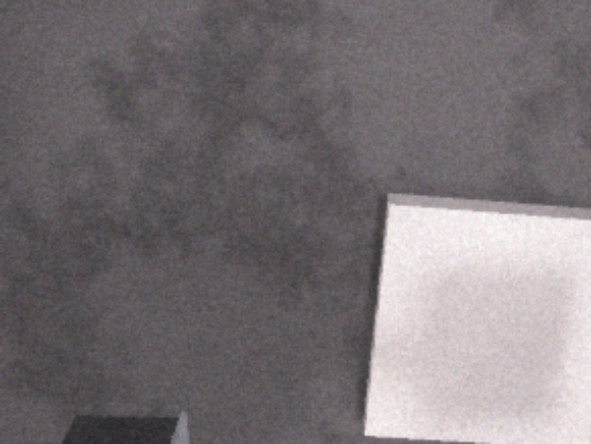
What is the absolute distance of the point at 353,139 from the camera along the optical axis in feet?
0.49

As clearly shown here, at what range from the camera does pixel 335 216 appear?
15.6 centimetres

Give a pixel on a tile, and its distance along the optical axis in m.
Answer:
(506, 320), 0.156 m

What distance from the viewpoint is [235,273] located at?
0.16 m

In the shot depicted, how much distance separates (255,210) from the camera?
156 millimetres

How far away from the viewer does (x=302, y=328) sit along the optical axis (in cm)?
16.4

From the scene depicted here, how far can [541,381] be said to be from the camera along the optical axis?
0.16 meters

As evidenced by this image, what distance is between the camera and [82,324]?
0.17 meters
